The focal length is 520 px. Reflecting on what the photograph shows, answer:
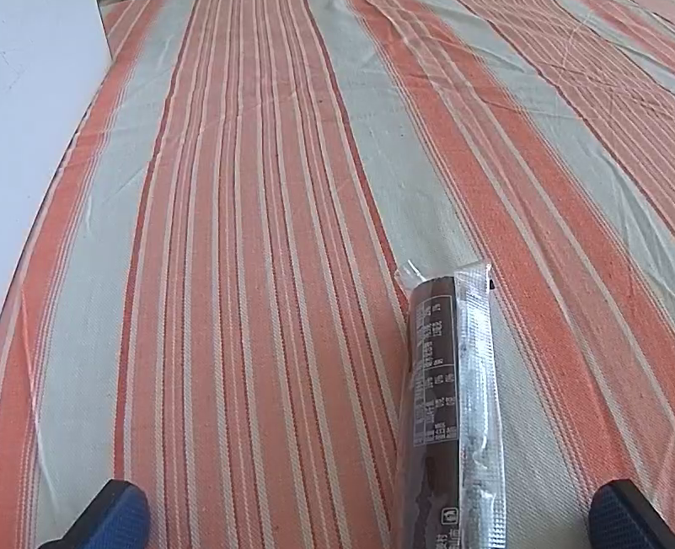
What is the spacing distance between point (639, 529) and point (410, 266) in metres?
0.098

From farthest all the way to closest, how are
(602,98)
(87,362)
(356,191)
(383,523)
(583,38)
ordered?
1. (583,38)
2. (602,98)
3. (356,191)
4. (87,362)
5. (383,523)

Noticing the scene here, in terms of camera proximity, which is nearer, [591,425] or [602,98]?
[591,425]

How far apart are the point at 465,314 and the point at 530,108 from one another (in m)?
0.143

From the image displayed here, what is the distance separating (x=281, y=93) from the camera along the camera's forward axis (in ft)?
0.763

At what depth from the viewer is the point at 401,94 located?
22.6cm

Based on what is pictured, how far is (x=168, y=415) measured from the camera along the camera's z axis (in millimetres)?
124

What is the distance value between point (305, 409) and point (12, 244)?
0.128 m

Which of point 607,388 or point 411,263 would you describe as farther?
point 411,263

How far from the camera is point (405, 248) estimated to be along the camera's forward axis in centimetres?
15.9

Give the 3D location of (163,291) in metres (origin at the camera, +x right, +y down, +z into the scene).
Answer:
(-0.053, 0.004, 0.153)

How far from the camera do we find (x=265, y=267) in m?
0.157

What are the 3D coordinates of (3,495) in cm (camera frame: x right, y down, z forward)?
(-9.1, 5.5, 10.8)

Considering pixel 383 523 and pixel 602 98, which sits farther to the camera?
pixel 602 98

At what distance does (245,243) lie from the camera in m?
0.164

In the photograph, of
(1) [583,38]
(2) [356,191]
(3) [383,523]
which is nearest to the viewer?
(3) [383,523]

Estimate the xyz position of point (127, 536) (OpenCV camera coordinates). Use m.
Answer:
(-0.045, 0.053, 0.092)

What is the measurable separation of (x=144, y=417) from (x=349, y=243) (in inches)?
3.16

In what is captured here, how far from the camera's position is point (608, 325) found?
0.448 ft

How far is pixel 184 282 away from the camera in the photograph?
154mm

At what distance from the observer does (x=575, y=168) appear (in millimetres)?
188

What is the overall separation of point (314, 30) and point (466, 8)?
0.110 metres

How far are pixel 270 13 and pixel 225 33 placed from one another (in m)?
0.041
